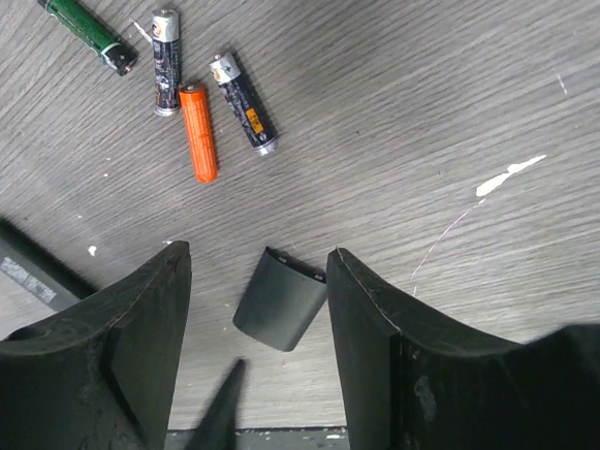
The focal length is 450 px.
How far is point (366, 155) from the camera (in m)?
0.178
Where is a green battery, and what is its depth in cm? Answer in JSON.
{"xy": [117, 53], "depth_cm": 17.8}
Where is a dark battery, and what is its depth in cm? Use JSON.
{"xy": [235, 86], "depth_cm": 16.9}
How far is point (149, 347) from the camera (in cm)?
9.3
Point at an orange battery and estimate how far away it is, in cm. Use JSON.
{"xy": [192, 94], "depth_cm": 17.7}
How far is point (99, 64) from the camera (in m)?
0.195
